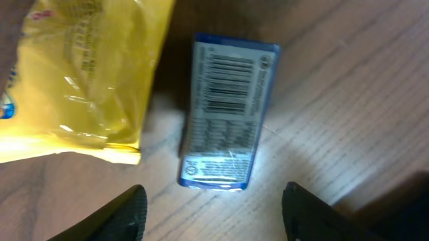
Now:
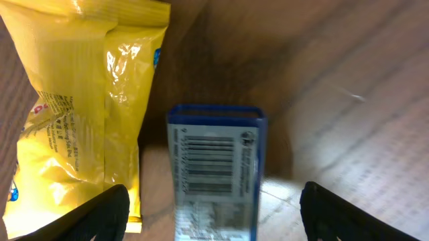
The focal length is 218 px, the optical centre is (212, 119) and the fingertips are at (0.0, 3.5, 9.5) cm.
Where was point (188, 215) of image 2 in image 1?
[203, 133]
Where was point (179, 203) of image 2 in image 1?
[196, 120]
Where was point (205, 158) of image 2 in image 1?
[226, 78]
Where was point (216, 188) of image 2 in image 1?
[231, 107]
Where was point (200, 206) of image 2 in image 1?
[214, 124]
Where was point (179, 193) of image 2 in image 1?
[198, 111]
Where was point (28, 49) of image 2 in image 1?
out of view
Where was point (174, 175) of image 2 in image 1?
[196, 93]
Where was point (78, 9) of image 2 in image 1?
out of view
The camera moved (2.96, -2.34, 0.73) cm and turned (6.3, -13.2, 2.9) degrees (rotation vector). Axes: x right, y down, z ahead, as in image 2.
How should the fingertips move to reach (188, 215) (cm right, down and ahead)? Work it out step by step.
In image 1: (203, 133)
Lens distortion: small
Without the rotation = (203, 133) rotated by (-6.3, 13.2, -2.9) degrees = (255, 157)
Disparity in x = 255 - 188 = 67 px
Pixels from centre = 255 - 212 = 43 px
Depth = (focal length * move right - pixels from centre * move ahead) / disparity = (218 * 2.96 - 43 * 0.73) / 67 = (645.28 - 31.39) / 67 = 613.89 / 67 = 9.2 cm
Right of the camera = (x - centre x) * depth / focal length = (188 - 212) * 9.2 / 218 = -1.0 cm
Down from the camera = (y - centre y) * depth / focal length = (215 - 119) * 9.2 / 218 = 4.1 cm
Offset = (right, down, depth) - fingertips = (-1.0, 4.1, 9.2) - (0.0, 3.5, 9.5) = (-1.0, 0.6, -0.3) cm
If I closed now, would that point be between the fingertips? yes
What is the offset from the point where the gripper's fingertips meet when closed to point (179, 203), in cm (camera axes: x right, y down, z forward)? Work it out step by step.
In image 1: (196, 120)
Lens distortion: small
Without the rotation = (196, 120) rotated by (-6.3, 13.2, -2.9) degrees = (247, 144)
Disparity in x = 247 - 179 = 68 px
Pixels from centre = 247 - 212 = 35 px
Depth = (focal length * move right - pixels from centre * move ahead) / disparity = (218 * 2.96 - 35 * 0.73) / 68 = (645.28 - 25.55) / 68 = 619.73 / 68 = 9.1 cm
Right of the camera = (x - centre x) * depth / focal length = (179 - 212) * 9.1 / 218 = -1.4 cm
Down from the camera = (y - centre y) * depth / focal length = (203 - 119) * 9.1 / 218 = 3.5 cm
Offset = (right, down, depth) - fingertips = (-1.4, 3.5, 9.1) - (0.0, 3.5, 9.5) = (-1.4, 0.0, -0.4) cm
If I closed now, would that point be between the fingertips? yes
